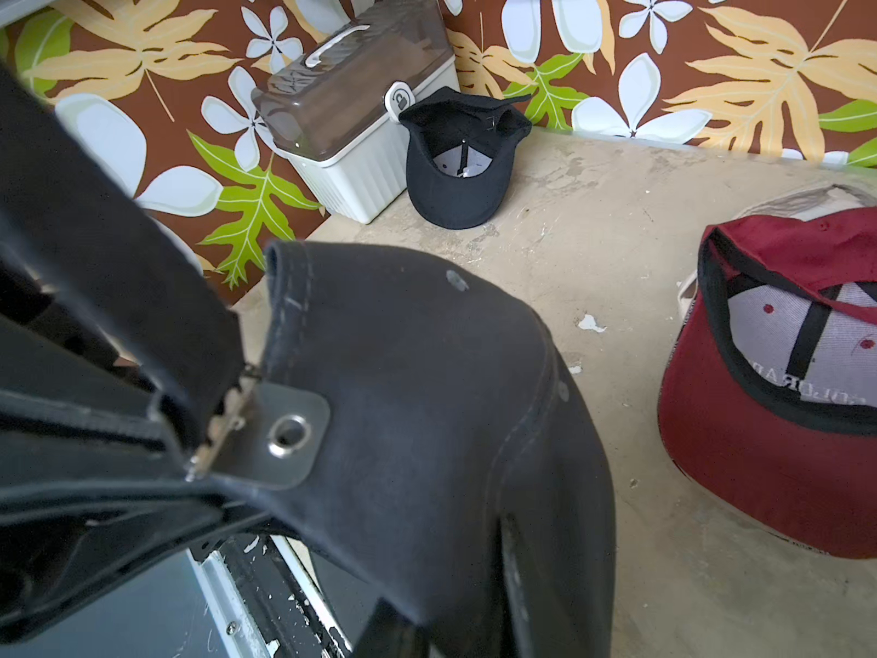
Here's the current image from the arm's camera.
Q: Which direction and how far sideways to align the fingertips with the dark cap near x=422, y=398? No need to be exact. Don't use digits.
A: one centimetre left
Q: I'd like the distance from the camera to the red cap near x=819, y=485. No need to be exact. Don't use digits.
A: twenty-five centimetres
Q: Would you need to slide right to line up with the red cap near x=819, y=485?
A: yes
